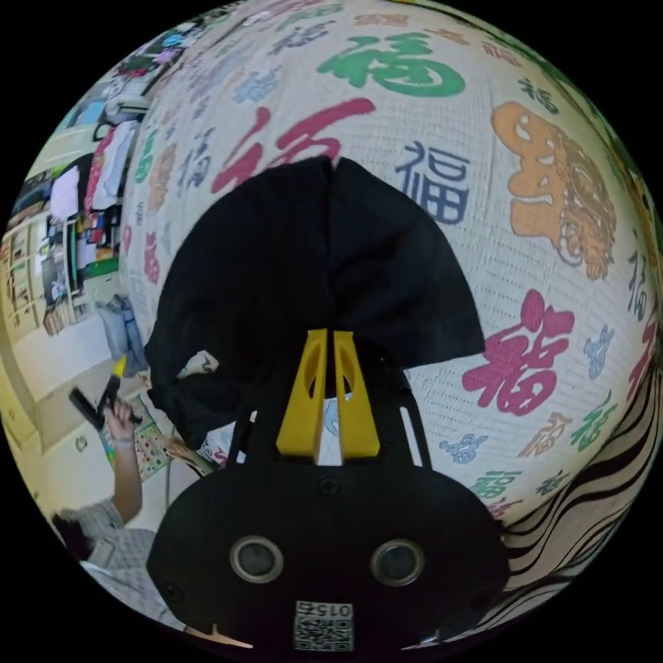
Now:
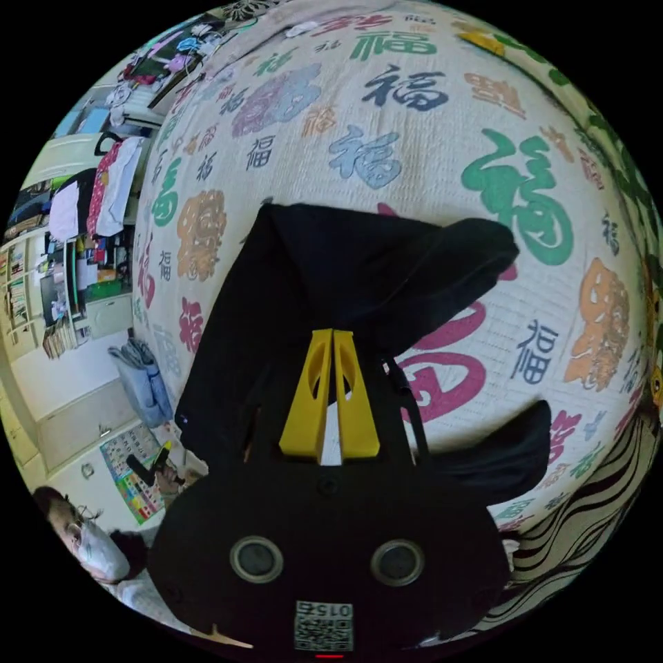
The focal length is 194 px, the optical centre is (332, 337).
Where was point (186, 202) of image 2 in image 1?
[156, 160]
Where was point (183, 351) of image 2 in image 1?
[146, 285]
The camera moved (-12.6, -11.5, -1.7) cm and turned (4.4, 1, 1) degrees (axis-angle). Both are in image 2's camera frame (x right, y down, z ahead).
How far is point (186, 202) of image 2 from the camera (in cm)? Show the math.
Same point in image 1: (156, 160)
Lens distortion: too large to triangulate
Depth by eye: about 22.9 cm
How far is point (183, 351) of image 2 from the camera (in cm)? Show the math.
Same point in image 1: (146, 285)
Lens distortion: too large to triangulate
Depth by eye: about 33.1 cm
